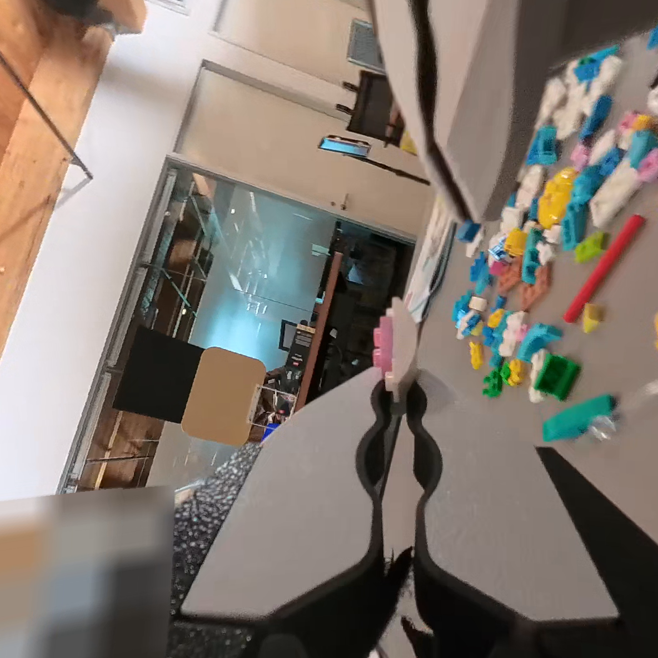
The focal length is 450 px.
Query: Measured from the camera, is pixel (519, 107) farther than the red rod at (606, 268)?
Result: no
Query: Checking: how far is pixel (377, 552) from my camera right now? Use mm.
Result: approx. 68 mm
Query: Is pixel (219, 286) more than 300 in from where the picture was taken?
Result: no
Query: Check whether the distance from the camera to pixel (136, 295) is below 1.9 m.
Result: no
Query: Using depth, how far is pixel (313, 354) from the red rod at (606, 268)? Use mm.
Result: approx. 1585 mm
